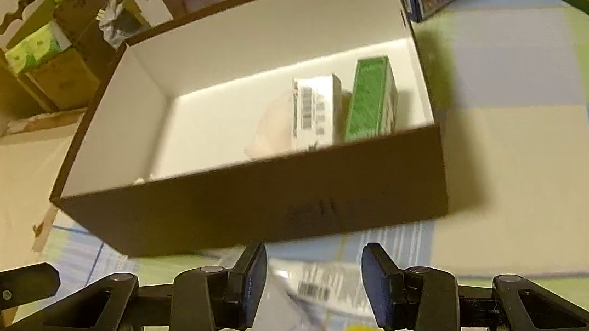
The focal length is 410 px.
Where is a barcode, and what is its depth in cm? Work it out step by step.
Location: (306, 92)
Endpoints: (307, 87), (307, 129)
Apparent span = 129 - 87 = 42 px
Actual span ≈ 3.8 cm
Distance from the camera = focal length * actual span / apparent span = 410 * 3.8 / 42 = 37.1 cm
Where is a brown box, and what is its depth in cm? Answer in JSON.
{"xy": [169, 80], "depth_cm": 52.5}
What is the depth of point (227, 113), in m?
0.493
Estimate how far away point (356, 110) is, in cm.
35.1
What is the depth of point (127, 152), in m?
0.449
